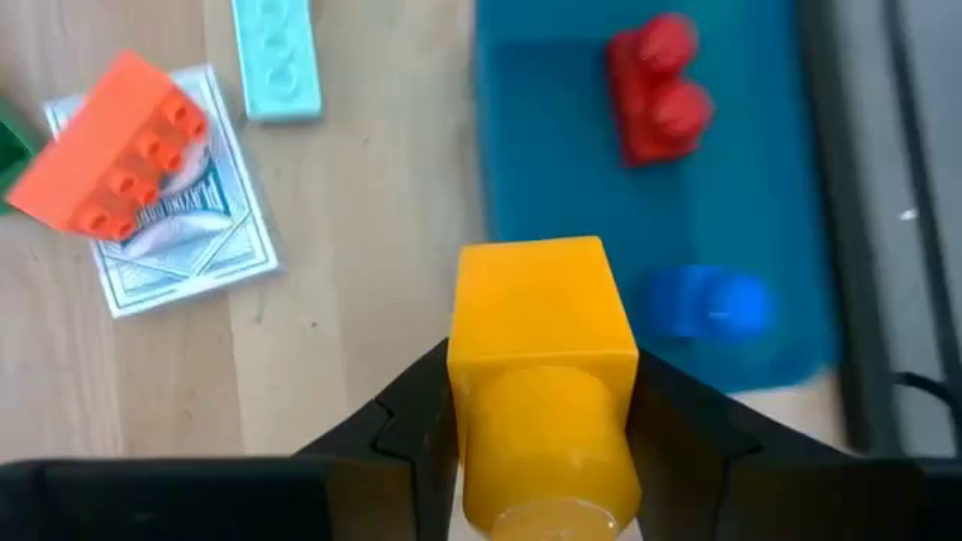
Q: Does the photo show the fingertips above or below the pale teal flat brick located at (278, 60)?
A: below
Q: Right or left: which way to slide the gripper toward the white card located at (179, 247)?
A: left
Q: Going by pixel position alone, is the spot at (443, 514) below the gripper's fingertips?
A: yes
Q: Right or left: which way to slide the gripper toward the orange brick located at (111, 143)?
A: left
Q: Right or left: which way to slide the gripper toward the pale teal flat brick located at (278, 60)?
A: left
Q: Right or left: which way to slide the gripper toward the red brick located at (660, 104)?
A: right
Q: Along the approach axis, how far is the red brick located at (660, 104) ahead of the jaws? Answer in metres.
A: 0.133
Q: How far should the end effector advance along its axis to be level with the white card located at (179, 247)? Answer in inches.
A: 3.6
